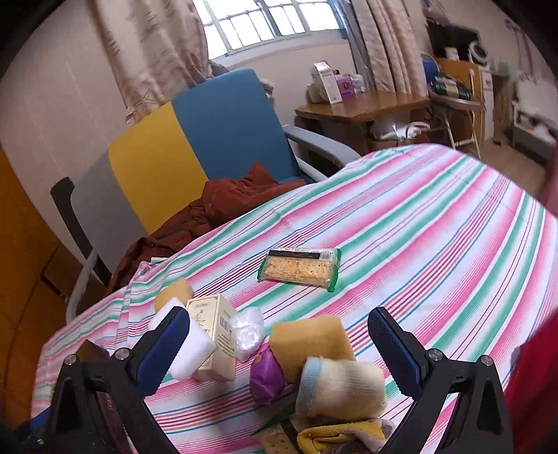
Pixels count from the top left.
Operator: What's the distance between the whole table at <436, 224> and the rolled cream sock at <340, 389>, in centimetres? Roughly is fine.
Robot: Close to 27 cm.
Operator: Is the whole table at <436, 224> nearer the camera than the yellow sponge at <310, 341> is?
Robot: no
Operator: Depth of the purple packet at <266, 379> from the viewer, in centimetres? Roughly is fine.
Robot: The camera is 17 cm from the purple packet at <266, 379>.
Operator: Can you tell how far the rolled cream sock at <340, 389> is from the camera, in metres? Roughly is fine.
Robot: Roughly 0.13 m from the viewpoint.
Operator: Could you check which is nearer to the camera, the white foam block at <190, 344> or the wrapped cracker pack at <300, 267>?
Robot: The white foam block, it seems.
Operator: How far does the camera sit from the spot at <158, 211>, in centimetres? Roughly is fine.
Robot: 84 cm, roughly.
